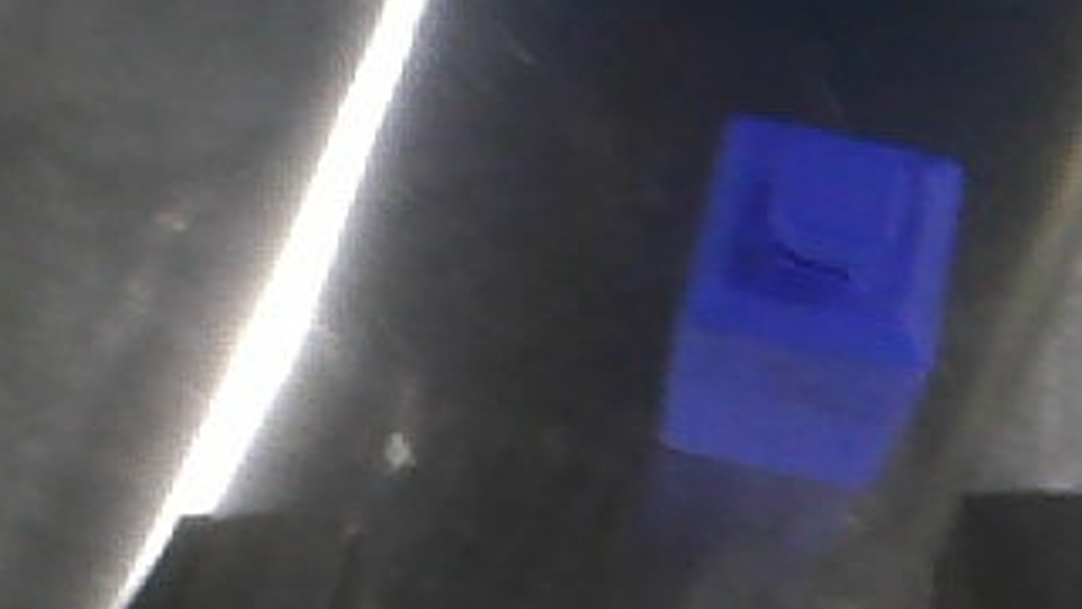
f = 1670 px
the blue block at (816, 296)_width (centimetres):
4.7
